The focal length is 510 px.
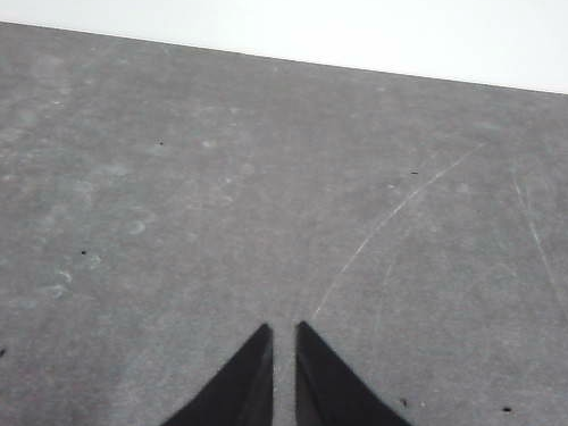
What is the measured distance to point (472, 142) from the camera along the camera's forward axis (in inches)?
21.79

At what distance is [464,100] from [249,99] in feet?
0.954

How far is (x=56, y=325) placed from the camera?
0.878 ft

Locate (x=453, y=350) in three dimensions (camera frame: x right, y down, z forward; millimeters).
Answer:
(97, 78, 292)

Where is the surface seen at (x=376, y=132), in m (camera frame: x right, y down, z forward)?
(0.098, -0.085, 0.542)

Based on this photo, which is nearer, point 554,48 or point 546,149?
point 546,149

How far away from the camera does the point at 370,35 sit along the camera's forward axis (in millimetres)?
687

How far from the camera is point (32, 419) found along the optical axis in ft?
0.728

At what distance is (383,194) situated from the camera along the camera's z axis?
43.2 centimetres

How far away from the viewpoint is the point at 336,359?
101 millimetres

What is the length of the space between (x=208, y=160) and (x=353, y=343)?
0.221 m

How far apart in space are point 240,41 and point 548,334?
0.535m

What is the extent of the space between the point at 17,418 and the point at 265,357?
0.174m

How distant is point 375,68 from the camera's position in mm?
713

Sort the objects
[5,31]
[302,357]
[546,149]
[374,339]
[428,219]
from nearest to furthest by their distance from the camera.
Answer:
[302,357] → [374,339] → [428,219] → [546,149] → [5,31]

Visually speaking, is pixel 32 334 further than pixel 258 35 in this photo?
No

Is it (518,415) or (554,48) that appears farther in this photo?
(554,48)

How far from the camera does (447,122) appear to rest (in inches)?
23.51

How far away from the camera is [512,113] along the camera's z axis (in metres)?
0.653

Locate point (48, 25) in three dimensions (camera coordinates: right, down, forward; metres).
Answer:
(-0.312, -0.249, 0.684)

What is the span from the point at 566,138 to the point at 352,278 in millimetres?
413

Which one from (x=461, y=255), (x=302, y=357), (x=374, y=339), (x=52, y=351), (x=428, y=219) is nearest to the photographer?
(x=302, y=357)
